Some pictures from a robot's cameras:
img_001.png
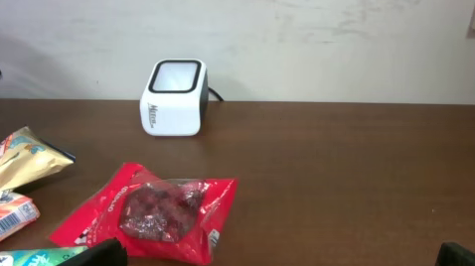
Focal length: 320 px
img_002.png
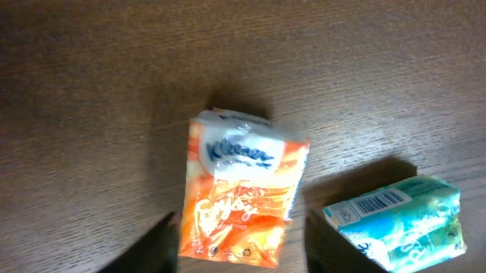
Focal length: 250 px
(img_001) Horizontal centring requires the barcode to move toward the right.
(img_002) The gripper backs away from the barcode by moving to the left.
